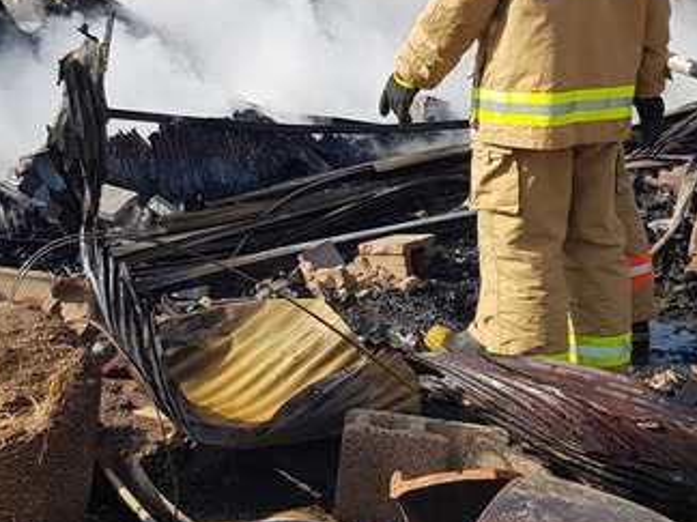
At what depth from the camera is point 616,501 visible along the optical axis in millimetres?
2527

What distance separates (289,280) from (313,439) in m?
2.40

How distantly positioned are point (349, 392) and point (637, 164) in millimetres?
3335

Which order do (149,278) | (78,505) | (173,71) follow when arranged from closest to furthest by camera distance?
(78,505), (149,278), (173,71)

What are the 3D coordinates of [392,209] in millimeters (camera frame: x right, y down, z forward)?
(191, -224, 6363)

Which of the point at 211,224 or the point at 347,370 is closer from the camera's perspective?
the point at 347,370

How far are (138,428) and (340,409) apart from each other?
0.55 metres

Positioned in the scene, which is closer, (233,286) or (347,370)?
(347,370)

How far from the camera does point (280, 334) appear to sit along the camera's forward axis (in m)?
4.11

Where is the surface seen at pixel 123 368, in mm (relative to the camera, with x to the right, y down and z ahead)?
(-623, 296, 4146)

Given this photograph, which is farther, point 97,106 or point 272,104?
point 272,104

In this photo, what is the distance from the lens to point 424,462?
3.23 meters

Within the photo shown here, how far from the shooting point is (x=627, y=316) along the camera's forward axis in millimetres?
4528

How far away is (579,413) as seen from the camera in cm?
326

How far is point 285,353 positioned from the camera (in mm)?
4036

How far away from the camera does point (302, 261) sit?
19.3 ft

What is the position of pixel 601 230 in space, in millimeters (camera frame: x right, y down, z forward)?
(762, -91, 4442)

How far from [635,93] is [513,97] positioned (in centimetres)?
59

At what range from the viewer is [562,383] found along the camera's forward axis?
3.37 metres

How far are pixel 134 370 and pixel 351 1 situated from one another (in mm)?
6649

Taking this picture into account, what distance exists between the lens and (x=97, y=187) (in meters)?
4.26

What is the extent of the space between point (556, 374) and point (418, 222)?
2781mm

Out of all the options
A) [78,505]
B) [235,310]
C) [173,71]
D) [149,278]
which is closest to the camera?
[78,505]
